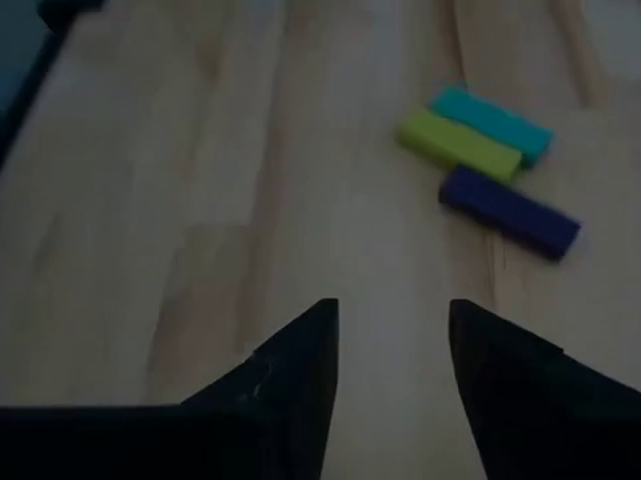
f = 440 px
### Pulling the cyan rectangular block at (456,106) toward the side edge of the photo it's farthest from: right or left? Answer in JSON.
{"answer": "left"}

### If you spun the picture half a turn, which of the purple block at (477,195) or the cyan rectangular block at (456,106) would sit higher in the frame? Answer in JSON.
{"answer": "the purple block"}

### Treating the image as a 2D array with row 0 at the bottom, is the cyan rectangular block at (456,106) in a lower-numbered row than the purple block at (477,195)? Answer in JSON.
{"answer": "no"}

